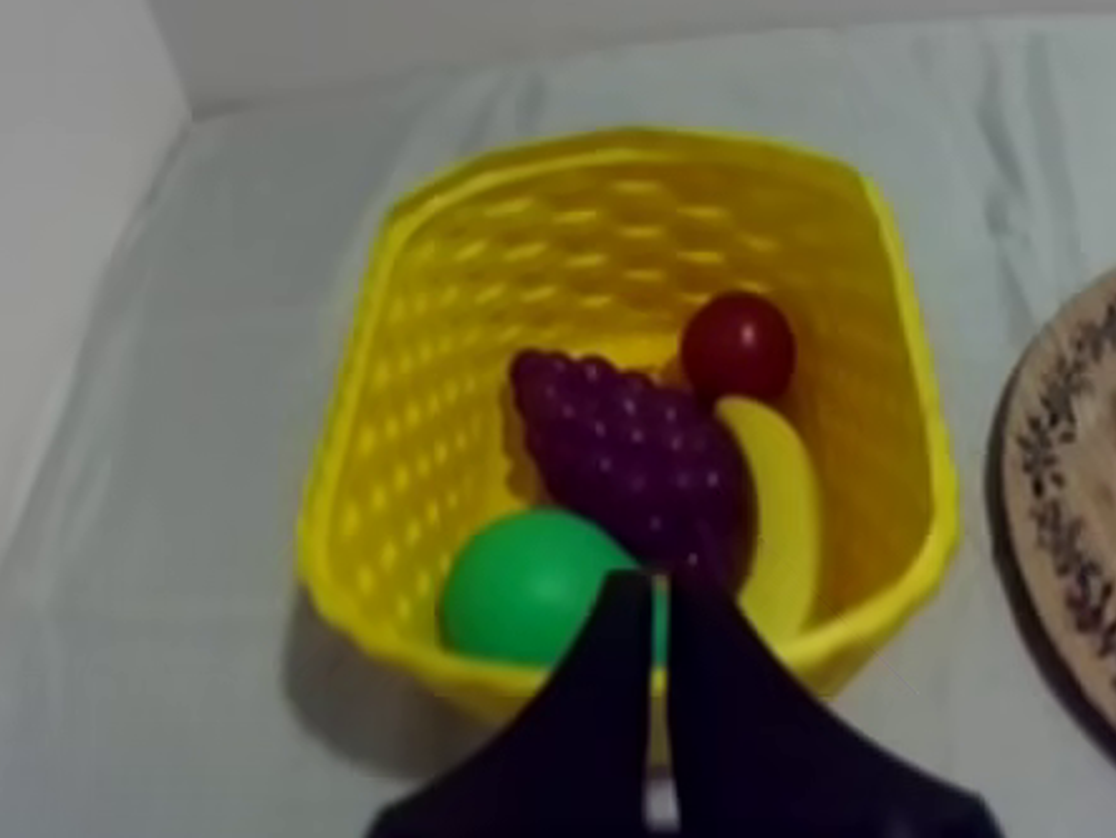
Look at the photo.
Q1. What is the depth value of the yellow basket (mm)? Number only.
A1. 407

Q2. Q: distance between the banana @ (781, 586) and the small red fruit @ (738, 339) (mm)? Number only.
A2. 110

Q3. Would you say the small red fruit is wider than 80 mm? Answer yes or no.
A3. no

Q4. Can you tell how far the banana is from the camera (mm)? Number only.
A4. 322

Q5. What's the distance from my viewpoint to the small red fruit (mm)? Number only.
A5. 392

